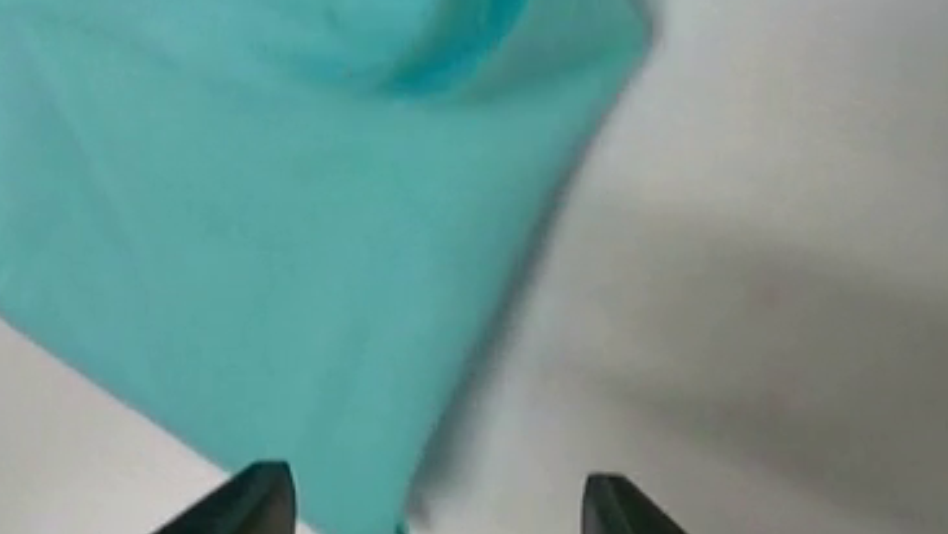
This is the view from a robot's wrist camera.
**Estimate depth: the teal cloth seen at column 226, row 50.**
Its depth is about 8.3 inches.

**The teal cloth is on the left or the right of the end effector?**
Left, as far as I can tell.

